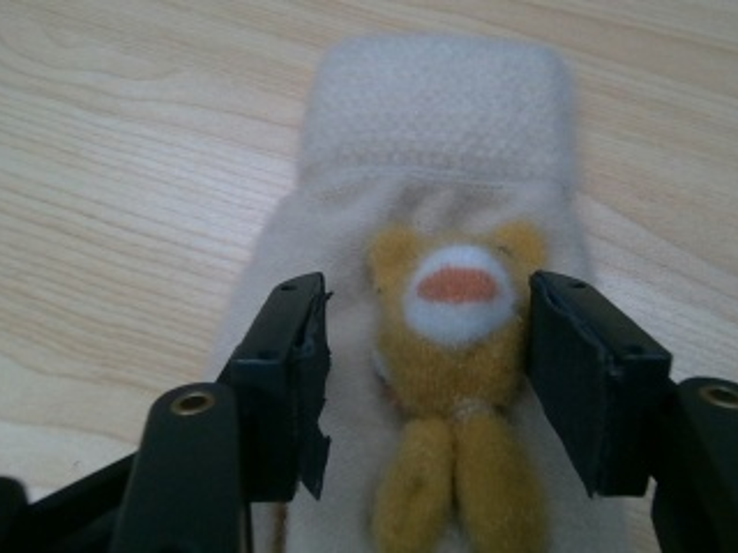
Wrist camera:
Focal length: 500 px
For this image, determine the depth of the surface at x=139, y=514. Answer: ~4.9 cm
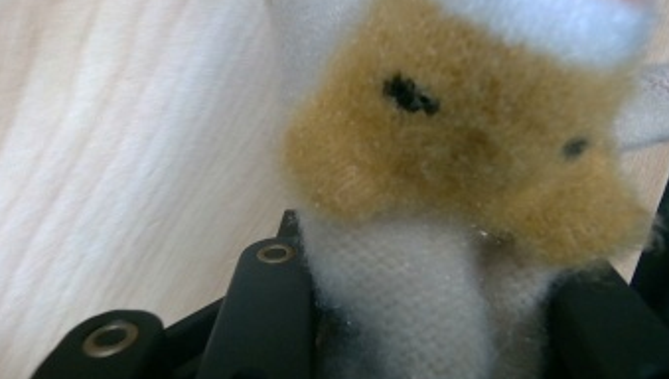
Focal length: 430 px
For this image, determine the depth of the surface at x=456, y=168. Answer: ~6.3 cm
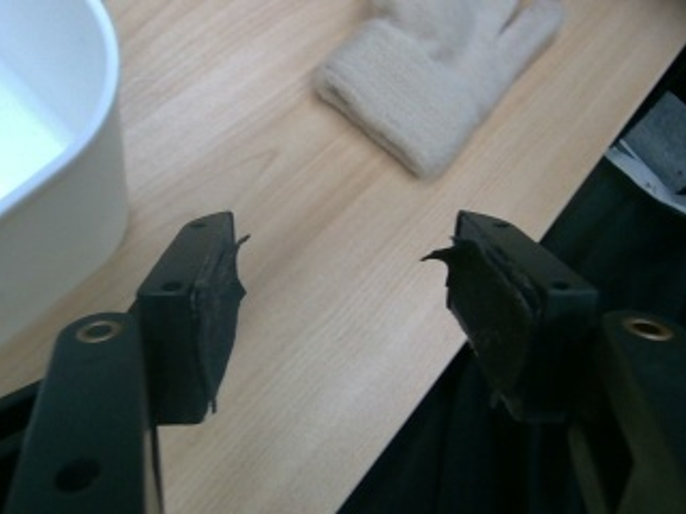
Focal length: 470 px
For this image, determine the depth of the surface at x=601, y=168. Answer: ~30.9 cm
